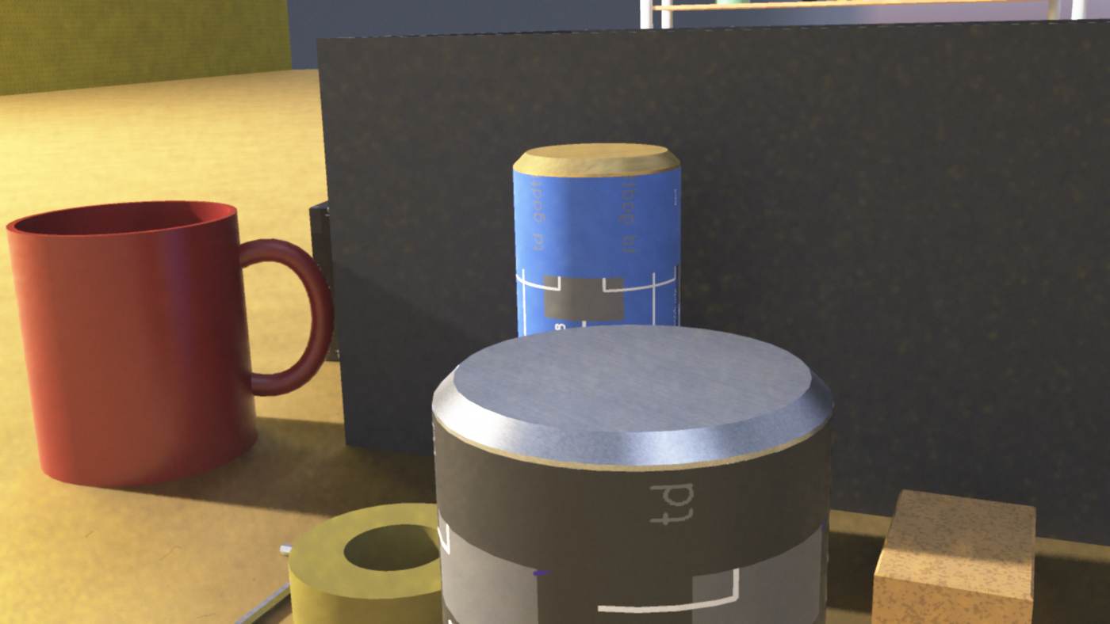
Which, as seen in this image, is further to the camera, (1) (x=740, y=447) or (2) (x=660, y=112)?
(2) (x=660, y=112)

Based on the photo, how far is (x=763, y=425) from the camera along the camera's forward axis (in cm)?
18.3

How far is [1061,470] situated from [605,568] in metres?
0.253

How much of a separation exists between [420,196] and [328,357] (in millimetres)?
191

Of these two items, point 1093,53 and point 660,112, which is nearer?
point 1093,53

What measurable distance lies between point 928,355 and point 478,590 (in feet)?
0.778

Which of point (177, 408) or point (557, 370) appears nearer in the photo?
point (557, 370)

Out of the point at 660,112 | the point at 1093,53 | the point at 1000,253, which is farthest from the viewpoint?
the point at 660,112

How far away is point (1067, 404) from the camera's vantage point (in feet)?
1.213

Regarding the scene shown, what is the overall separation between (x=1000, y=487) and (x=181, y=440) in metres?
0.308

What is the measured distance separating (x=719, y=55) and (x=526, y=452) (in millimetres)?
240

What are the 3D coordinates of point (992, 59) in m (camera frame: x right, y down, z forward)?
(0.137, -0.079, 0.354)

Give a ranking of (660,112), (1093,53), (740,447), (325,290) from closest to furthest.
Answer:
1. (740,447)
2. (1093,53)
3. (660,112)
4. (325,290)

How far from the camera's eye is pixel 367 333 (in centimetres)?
46.6

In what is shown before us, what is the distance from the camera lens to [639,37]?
1.292ft

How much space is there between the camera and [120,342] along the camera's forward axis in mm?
431

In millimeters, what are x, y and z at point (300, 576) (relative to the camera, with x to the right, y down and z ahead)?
(-74, 77, 327)

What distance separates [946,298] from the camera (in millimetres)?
376

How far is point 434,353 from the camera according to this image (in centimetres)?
45.6

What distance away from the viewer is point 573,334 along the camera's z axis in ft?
0.771

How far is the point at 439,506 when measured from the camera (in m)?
0.206

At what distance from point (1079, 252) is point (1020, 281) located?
0.020m

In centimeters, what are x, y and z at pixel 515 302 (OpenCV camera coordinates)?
(-1.5, -0.4, 43.7)
